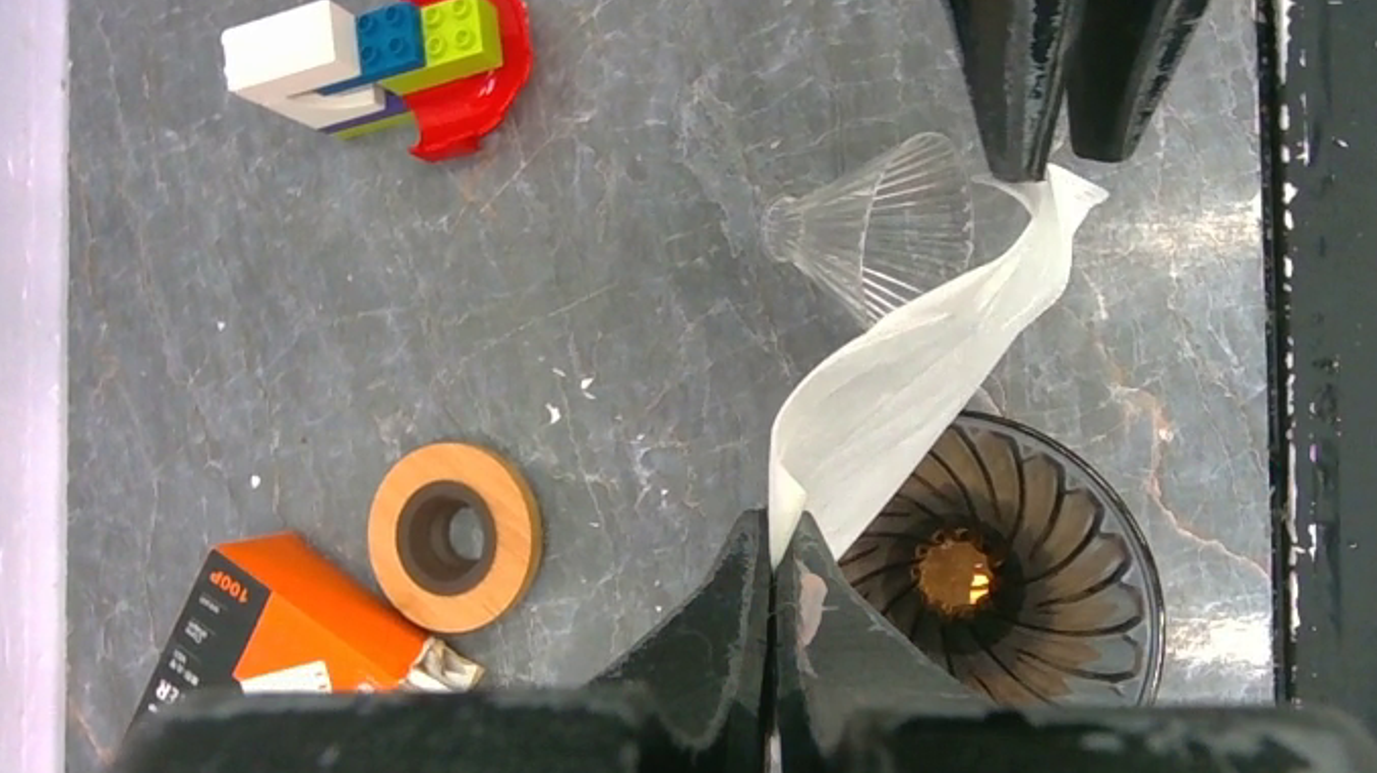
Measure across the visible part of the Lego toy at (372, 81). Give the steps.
Real span ≈ 14.2 cm
Edge pixels: (274, 109), (529, 39)
Span in the image = √((529 - 274)² + (109 - 39)²) = 264 px
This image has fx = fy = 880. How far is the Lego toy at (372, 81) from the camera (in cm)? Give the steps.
Distance = focal length · real span / span in the image = 880 · 14.2 / 264 = 47.3 cm
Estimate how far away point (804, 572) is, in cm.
11.2
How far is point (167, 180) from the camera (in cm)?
54.5
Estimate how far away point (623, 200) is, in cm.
46.7
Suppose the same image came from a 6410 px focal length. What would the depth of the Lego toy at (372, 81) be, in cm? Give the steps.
Distance = focal length · real span / span in the image = 6410 · 14.2 / 264 = 344.8 cm
